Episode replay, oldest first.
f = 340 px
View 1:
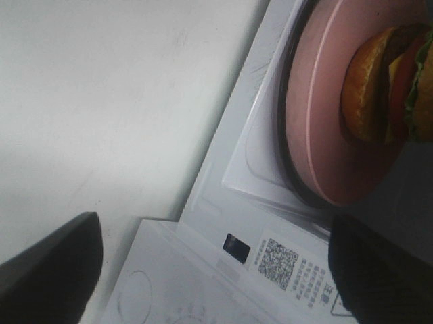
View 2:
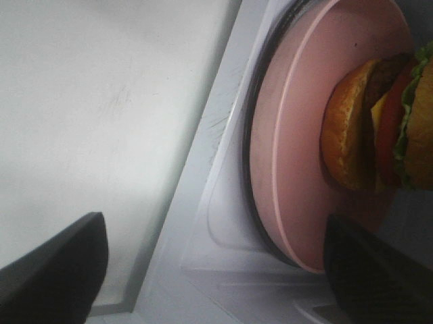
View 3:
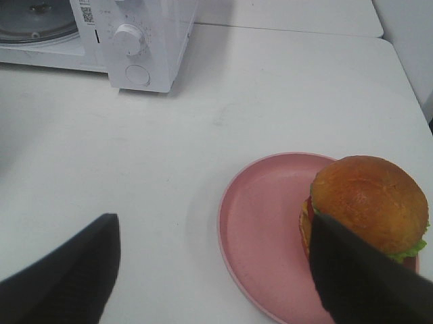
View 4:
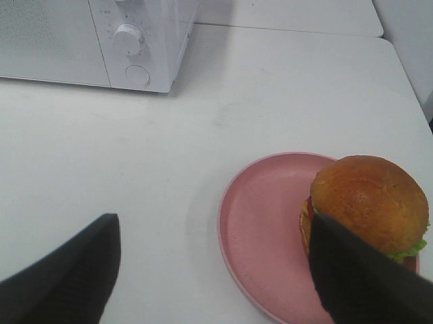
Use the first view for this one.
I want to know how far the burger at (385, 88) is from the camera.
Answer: 29.0 centimetres
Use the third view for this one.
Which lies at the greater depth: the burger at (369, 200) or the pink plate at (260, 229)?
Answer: The pink plate
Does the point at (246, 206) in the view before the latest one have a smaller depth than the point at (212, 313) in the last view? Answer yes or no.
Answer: No
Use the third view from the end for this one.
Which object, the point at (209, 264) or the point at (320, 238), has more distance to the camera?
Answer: The point at (320, 238)
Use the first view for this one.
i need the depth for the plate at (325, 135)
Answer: 31.3 centimetres
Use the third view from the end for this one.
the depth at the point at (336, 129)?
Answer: 25.3 centimetres
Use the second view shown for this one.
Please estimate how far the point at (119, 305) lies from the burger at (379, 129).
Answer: 21.9 centimetres
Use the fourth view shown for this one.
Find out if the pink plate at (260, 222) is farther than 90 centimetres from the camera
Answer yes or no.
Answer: No
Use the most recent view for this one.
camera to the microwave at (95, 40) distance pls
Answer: 46.8 centimetres
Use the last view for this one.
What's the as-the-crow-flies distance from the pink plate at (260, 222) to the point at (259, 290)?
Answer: 7.6 centimetres
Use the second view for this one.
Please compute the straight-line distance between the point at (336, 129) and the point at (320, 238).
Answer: 8.7 centimetres
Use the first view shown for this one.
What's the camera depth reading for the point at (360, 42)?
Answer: 31.2 centimetres
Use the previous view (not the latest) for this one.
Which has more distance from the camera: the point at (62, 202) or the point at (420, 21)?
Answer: The point at (420, 21)
